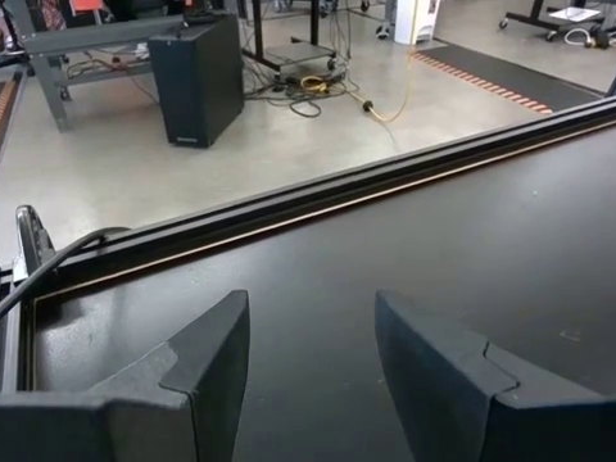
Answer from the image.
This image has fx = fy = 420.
How far off is the spot at (302,58) from whoever took this picture? Tell me briefly.
Its depth is about 3.06 m.
distance camera the spot at (513,91)
Tell me briefly.
Maybe 2.80 m.
What's the camera depth reading for the spot at (558,411)? Tell me briefly.
Maybe 0.05 m.
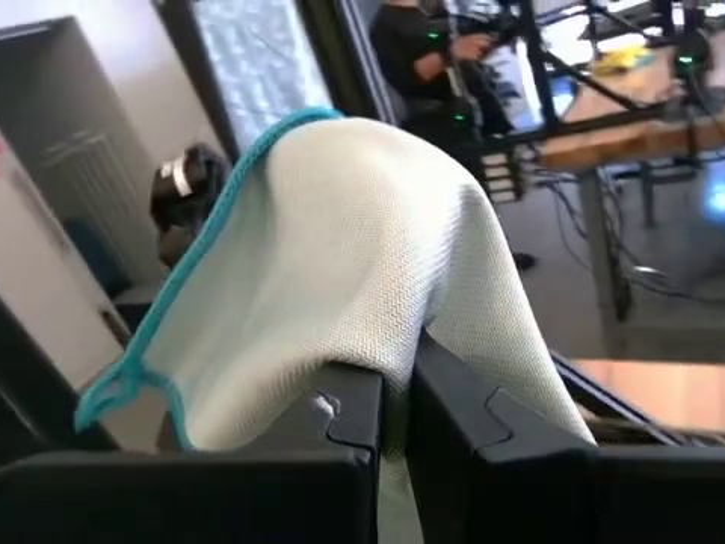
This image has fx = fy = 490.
How far off is the spot at (117,120) from whoever took this picture? Tell me briefly.
Its depth is about 3.53 m.
distance camera the spot at (186,100)
Tell me briefly.
Maybe 3.81 m.
What's the camera depth reading for the spot at (171,203)? Tell me briefly.
Maybe 0.51 m.
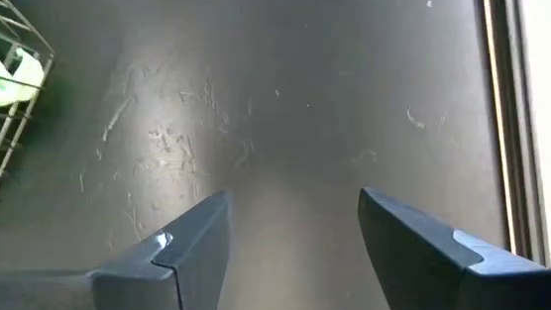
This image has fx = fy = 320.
How far off is the spot at (134,32) from whoever took this picture? Tell me briefly.
Its depth is about 0.27 m.
distance camera the spot at (46,223)
Tell me briefly.
Maybe 0.27 m.
What's the camera depth reading for the spot at (472,206)? Tell me briefly.
Maybe 0.31 m.
